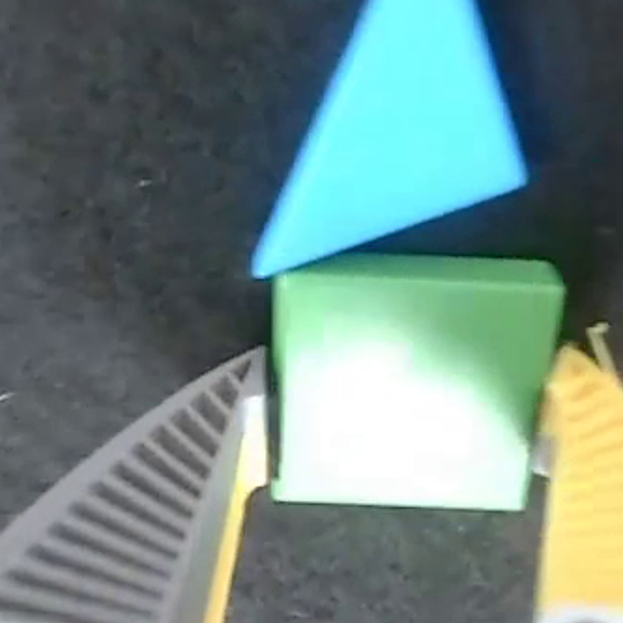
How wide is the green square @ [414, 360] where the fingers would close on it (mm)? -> 35 mm
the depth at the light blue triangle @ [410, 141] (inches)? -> 3.9 in
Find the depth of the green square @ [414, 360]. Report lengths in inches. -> 4.4 in
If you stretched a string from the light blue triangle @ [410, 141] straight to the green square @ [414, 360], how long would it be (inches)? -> 1.2 in
